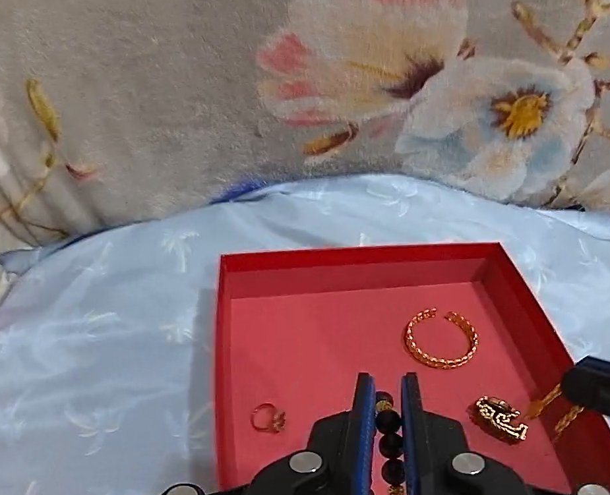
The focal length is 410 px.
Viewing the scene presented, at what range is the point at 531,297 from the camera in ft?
0.929

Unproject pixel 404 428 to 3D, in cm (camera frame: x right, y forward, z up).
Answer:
(2.3, 8.9, -4.4)

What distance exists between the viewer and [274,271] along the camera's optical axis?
1.079 ft

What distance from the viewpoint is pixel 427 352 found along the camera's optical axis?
0.983 ft

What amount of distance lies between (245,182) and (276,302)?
14.5 cm

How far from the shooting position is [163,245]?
0.388 metres

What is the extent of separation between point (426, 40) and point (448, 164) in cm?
14.6

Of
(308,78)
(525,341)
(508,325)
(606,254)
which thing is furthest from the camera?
(606,254)

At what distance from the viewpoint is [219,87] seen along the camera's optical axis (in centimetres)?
34.1

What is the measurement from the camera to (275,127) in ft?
1.232

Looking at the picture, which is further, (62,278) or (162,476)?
(62,278)

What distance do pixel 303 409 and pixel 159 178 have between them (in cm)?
27.1

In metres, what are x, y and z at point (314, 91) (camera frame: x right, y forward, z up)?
(0.005, 0.349, 0.140)

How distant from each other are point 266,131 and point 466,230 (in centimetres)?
22.2

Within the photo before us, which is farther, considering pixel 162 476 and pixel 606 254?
pixel 606 254

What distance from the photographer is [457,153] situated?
15.77 inches

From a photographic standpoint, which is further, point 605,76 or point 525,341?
point 605,76

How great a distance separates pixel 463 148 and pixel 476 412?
0.270m

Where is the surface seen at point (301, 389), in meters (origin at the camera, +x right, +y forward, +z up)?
(-0.005, 0.277, -0.100)

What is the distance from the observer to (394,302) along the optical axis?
34.1 centimetres

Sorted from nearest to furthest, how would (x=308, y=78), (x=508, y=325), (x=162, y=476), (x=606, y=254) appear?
(x=162, y=476)
(x=508, y=325)
(x=308, y=78)
(x=606, y=254)

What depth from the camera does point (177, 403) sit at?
27.4 cm

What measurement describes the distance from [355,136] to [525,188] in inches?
8.85
